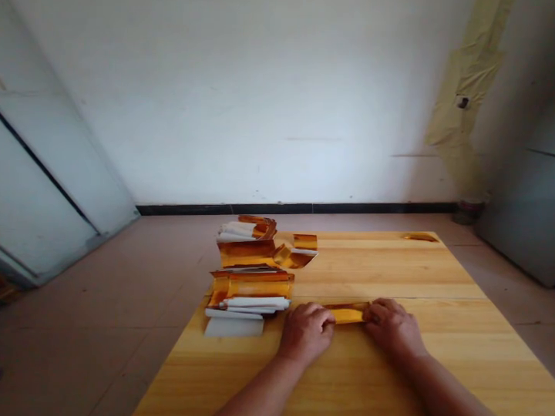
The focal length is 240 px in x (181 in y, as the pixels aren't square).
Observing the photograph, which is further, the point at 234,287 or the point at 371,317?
the point at 234,287

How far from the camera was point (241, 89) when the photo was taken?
4.764 feet

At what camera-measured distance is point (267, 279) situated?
52.6cm

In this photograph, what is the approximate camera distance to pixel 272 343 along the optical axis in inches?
16.41

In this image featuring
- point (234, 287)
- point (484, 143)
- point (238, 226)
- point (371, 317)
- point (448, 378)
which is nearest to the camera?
point (448, 378)

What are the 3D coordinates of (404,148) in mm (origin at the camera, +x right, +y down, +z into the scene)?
(845, -535, 1517)

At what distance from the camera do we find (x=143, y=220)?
7.731 feet

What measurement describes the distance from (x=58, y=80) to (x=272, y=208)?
141.6cm

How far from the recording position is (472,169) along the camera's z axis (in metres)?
1.405

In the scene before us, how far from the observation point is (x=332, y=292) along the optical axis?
50.5 centimetres

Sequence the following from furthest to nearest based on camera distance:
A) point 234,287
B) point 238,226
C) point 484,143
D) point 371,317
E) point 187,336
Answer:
point 484,143
point 238,226
point 234,287
point 187,336
point 371,317

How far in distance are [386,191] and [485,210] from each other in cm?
65.6

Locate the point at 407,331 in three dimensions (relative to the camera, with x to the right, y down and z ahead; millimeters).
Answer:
(204, 260, 348)

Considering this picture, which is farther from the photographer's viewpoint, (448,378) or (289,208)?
(289,208)

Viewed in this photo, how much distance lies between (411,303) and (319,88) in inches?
60.75

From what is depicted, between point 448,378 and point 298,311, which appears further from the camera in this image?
point 298,311

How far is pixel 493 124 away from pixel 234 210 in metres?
1.840

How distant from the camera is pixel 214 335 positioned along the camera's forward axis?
0.452 metres

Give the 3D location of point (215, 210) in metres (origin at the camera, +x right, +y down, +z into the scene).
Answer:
(-0.471, 0.025, 2.005)

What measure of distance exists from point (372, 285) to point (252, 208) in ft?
5.014

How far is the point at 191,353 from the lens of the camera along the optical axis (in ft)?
1.384

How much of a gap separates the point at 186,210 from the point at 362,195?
138.7 cm

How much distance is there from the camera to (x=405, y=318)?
0.374 metres
